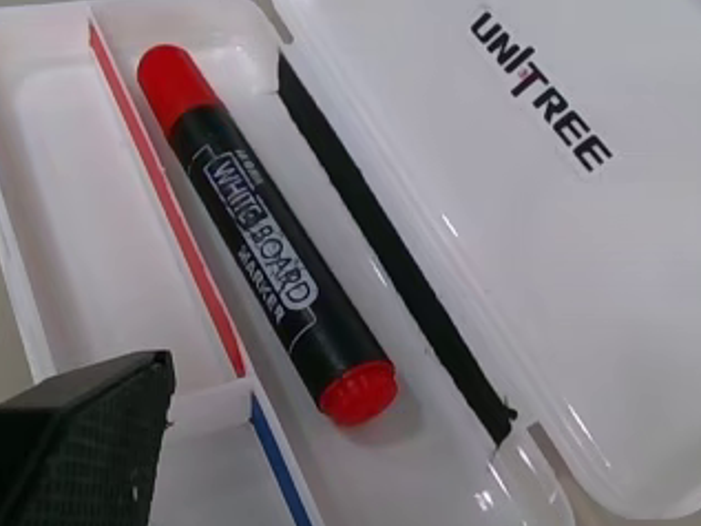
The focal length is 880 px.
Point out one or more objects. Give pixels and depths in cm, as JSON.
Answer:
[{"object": "whiteboard marker", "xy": [262, 255], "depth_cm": 20.1}, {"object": "white case", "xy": [593, 155], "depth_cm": 18.5}]

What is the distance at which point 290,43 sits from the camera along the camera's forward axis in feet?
0.914

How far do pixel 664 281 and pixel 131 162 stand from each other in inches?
5.60

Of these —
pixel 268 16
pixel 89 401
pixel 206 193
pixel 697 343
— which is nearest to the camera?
pixel 89 401

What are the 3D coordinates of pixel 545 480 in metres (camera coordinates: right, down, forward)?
(0.041, 0.046, 0.181)

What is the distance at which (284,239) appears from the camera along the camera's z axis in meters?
0.201

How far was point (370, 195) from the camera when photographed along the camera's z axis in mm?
229

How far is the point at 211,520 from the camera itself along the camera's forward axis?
179 millimetres

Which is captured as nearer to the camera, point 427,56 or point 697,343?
point 697,343

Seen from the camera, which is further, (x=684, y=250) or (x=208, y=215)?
(x=208, y=215)

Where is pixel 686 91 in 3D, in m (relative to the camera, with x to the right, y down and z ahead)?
(0.067, -0.034, 0.171)

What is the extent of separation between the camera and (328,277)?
197 mm

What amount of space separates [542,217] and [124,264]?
0.339 feet

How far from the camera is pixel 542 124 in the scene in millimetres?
196

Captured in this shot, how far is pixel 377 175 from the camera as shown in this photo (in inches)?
9.05

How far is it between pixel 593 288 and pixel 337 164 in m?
0.084

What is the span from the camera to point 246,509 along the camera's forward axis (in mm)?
182

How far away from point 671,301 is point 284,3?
15.1 centimetres
